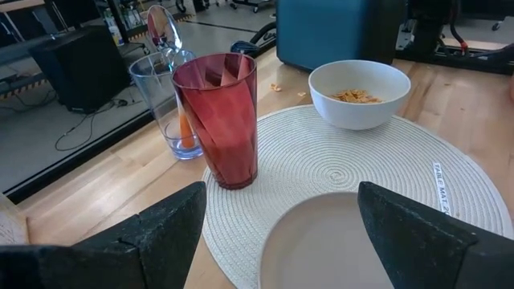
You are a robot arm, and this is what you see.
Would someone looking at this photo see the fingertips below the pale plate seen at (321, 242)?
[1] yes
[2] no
2
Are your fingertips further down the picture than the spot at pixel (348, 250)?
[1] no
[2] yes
1
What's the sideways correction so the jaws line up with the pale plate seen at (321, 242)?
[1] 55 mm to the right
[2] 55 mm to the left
1
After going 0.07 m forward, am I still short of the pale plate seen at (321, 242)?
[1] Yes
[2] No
1
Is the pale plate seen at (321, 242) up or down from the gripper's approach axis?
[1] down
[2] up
1
